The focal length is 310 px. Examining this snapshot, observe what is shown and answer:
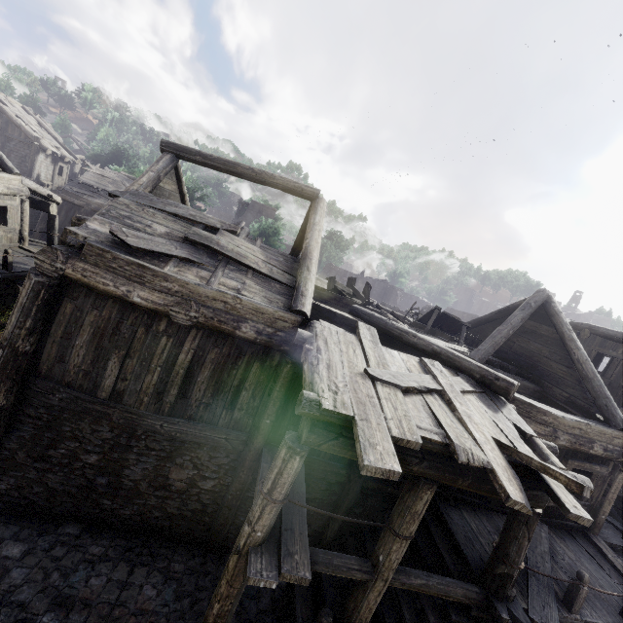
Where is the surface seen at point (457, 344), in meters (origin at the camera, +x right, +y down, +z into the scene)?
(5.28, 1.18, 11.30)

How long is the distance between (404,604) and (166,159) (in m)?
12.2

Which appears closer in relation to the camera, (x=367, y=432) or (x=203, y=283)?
(x=367, y=432)

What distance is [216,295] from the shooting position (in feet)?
20.4

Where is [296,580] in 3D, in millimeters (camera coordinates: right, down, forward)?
(-223, 3969, 4594)

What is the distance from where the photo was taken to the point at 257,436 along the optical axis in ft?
22.4

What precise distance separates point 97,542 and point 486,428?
8195mm

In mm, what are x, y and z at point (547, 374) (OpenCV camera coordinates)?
(8075, 2148, 10656)

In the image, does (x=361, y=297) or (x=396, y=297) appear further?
(x=396, y=297)

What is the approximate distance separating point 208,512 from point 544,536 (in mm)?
8168

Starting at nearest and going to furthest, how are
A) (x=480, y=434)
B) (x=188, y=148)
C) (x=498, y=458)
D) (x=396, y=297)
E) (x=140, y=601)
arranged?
(x=498, y=458)
(x=480, y=434)
(x=140, y=601)
(x=188, y=148)
(x=396, y=297)

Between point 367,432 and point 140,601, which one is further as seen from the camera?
point 140,601

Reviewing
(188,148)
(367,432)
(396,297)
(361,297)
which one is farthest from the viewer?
(396,297)

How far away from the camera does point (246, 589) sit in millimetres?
6742

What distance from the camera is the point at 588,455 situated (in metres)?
8.18

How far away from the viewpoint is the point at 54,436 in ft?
20.8

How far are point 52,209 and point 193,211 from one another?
13.0 m

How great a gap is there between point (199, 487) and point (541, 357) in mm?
11688

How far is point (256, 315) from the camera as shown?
6.37 meters

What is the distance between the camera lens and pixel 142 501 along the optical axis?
6.89 m

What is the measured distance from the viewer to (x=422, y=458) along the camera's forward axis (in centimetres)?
482

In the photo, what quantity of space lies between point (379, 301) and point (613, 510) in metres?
39.6

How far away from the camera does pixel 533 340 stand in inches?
458
